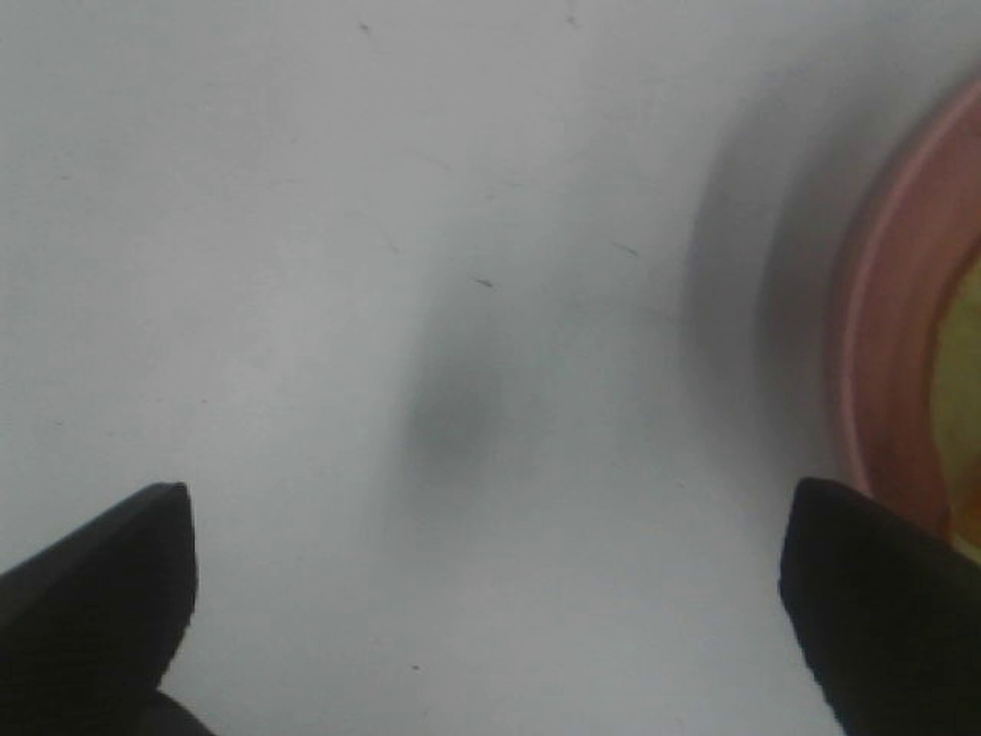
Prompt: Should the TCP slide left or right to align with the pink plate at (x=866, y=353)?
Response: Confirmed: right.

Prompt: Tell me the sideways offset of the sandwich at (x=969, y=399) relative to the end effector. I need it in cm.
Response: Approximately 13.2 cm right.

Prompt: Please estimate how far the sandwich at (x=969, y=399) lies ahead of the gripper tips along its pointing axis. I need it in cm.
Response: 8.6 cm more.

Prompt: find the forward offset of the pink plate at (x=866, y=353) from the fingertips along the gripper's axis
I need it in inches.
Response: About 4.1 in, forward only.

